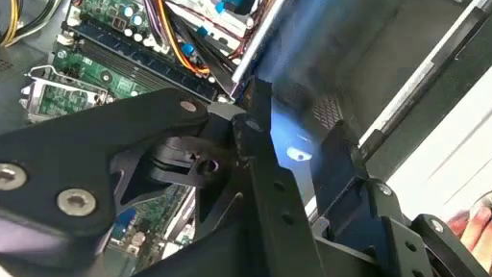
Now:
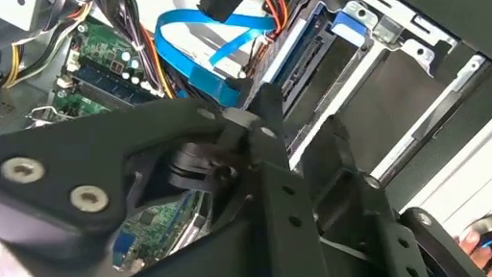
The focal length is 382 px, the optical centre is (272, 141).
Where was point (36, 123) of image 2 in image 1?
[35, 84]
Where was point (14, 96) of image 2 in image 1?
[13, 56]
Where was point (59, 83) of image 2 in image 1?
[59, 40]
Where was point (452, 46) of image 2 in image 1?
out of view
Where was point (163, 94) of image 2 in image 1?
[168, 49]
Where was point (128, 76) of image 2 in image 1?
[130, 33]
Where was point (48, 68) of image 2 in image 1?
[48, 26]
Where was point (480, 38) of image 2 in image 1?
out of view
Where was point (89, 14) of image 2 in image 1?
out of view
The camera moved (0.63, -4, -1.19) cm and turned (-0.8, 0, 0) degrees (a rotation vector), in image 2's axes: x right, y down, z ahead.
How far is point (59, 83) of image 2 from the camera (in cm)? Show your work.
In image 1: (59, 40)
Lens distortion: small
Without the rotation = (59, 40) rotated by (0.8, 0, 0) degrees = (58, 34)
Shift in y = 34 - 83 = -49 px
Pixels from centre = 34 - 141 = -107 px
Depth = (focal length * move down - pixels from centre * move ahead) / shift = (382 * (-4) - (-107) * (-1.19)) / (-49) = (-1528 - 127.33) / (-49) = -1655.33 / (-49) = 33.8 cm
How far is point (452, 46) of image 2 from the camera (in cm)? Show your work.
In image 1: out of view, so can't triangulate
Depth by eye: about 17.6 cm
